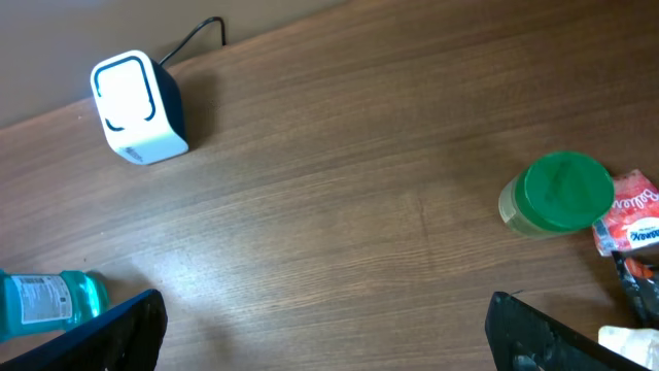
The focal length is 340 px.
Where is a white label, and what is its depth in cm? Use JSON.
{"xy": [46, 305], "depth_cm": 37.2}
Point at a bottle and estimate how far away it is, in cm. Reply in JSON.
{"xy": [557, 197], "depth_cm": 27.3}
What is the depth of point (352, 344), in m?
0.35
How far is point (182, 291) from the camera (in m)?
0.41
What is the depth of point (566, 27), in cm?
39.4
